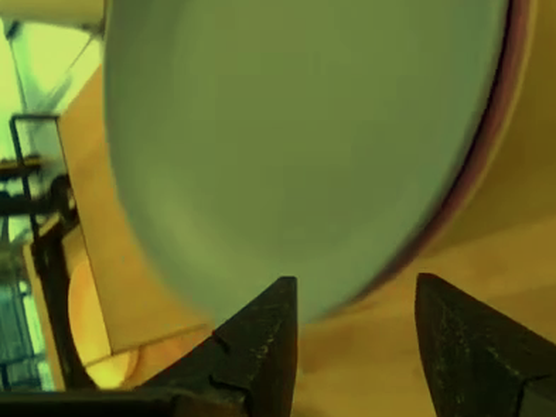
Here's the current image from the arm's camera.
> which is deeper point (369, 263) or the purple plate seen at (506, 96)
point (369, 263)
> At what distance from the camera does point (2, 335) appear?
~125.3 in
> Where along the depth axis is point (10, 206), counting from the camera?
~103.2 in
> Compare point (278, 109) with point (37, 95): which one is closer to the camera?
point (278, 109)
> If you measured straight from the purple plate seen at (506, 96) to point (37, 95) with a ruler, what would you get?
~137.0 in
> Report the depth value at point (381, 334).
~14.2 in
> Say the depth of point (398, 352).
~13.9 in
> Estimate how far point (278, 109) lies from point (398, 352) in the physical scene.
~9.6 in
